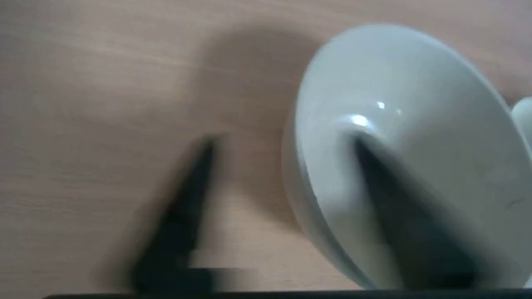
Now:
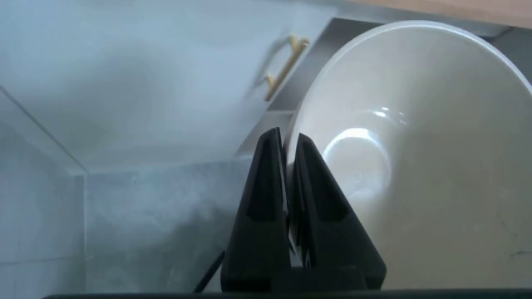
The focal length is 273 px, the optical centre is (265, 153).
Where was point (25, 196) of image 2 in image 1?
out of view
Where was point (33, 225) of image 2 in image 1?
out of view
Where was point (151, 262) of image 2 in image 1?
out of view
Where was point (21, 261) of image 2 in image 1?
out of view
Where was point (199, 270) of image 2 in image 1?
out of view
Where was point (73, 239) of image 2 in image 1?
out of view
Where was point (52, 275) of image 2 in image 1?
out of view
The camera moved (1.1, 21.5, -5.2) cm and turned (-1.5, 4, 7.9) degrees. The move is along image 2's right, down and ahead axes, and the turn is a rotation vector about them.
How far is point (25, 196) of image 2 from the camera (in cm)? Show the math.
Same point in image 1: out of view, so can't triangulate
Depth by eye: about 44.7 cm
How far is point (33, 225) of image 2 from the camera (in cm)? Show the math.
Same point in image 1: out of view, so can't triangulate
Depth by eye: about 46.5 cm
